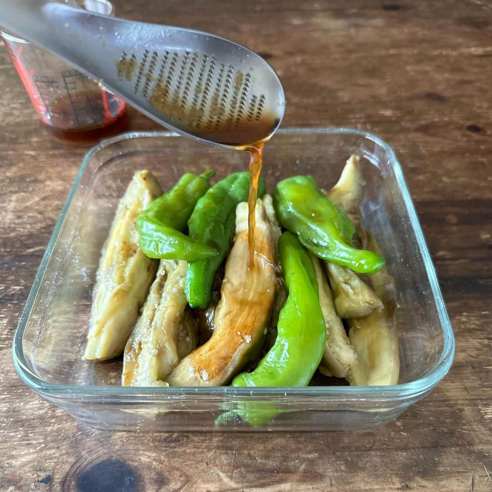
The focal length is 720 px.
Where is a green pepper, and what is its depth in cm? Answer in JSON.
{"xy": [293, 326], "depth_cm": 33.1}
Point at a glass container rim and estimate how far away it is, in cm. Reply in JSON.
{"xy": [245, 392], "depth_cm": 30.5}
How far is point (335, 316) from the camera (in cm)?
36.3
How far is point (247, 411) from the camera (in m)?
0.32
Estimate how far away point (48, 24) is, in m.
0.31
